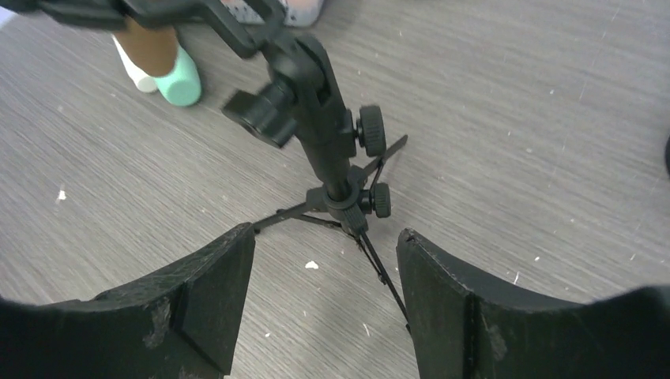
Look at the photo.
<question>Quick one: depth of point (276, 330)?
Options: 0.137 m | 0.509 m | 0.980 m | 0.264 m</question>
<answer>0.264 m</answer>
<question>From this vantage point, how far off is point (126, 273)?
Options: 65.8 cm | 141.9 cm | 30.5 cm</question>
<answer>30.5 cm</answer>
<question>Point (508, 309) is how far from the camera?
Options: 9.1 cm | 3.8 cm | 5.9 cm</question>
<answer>5.9 cm</answer>
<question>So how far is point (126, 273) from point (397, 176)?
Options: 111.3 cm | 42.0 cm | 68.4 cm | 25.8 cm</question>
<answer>25.8 cm</answer>
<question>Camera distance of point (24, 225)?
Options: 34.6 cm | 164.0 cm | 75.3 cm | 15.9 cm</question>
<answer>34.6 cm</answer>
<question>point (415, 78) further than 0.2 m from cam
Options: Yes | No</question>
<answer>Yes</answer>
